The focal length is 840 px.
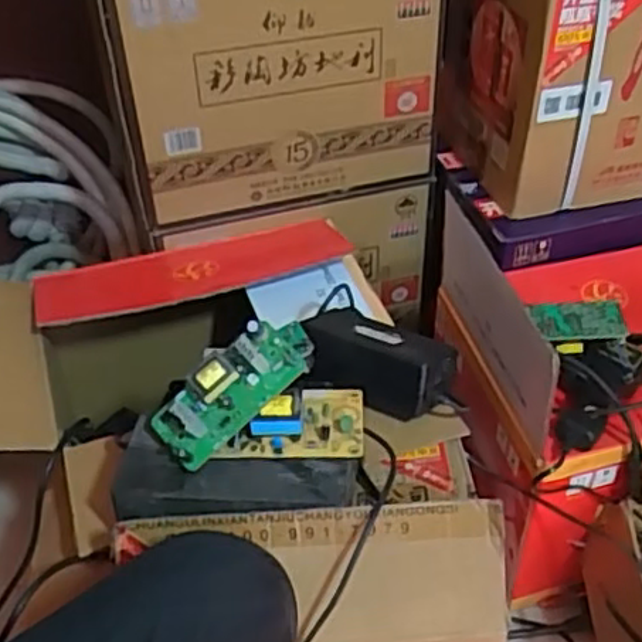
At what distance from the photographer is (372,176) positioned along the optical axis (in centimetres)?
109.8

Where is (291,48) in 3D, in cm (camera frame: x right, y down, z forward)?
(-3.3, -30.6, 95.4)

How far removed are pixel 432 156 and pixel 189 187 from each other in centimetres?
32.1

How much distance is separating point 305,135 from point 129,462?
1.606 ft

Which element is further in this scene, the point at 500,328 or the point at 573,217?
the point at 573,217

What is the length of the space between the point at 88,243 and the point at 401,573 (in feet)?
3.14

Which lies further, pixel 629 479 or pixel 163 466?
pixel 629 479

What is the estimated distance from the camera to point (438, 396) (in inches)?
31.21

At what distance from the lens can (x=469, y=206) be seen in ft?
3.41

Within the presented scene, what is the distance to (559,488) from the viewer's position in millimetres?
832

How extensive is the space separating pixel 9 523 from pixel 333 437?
607 millimetres

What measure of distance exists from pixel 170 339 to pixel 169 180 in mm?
227

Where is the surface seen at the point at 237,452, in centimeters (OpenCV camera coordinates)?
(-6.9, 10.9, 69.8)

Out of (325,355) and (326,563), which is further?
(325,355)

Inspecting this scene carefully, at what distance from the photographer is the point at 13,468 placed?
1.14 m

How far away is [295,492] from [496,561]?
0.17m

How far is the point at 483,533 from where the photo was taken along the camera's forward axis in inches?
25.88

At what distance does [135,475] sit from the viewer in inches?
27.52

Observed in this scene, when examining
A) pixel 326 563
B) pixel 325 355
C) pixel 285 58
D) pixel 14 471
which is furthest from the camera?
pixel 14 471

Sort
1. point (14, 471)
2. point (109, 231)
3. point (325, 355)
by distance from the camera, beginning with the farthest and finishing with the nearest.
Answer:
point (109, 231) → point (14, 471) → point (325, 355)

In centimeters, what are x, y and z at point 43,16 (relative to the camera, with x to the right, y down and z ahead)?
(-38.8, -42.7, 120.8)

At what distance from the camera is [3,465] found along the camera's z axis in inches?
44.94

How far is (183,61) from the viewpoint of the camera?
36.88 inches
